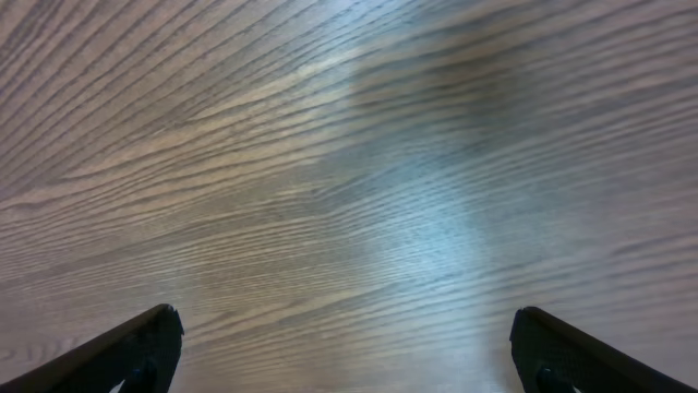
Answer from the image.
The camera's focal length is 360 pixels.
What's the distance to the surface at [180, 62] from the camera position (centimetres)? Answer: 21.2
How much distance separates the camera from the surface at [554, 56] (centimetres)? Answer: 17.0
What's the distance to the surface at [157, 210] from the camera position (centimetres)? Answer: 27.7
Looking at this photo, what's the depth of the surface at [94, 47] (centimetres)? Answer: 21.9
